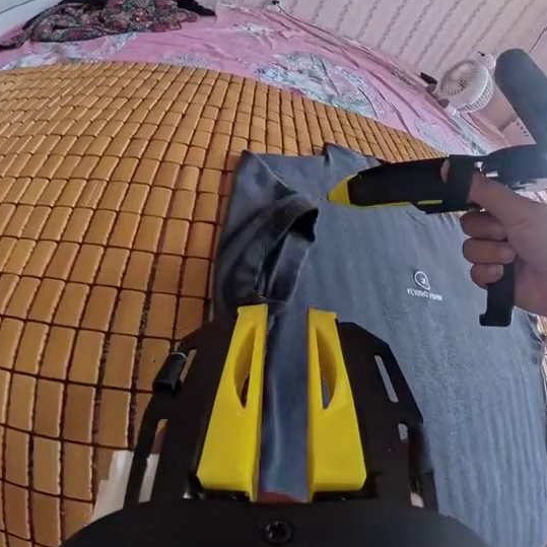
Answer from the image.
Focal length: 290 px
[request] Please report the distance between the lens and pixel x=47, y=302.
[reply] 183 millimetres
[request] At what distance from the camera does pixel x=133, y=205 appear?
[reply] 255 millimetres
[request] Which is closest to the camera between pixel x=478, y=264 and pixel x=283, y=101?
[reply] Pixel x=478, y=264
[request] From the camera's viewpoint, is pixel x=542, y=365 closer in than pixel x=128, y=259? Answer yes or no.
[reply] No
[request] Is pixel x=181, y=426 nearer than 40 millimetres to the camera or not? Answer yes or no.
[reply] No
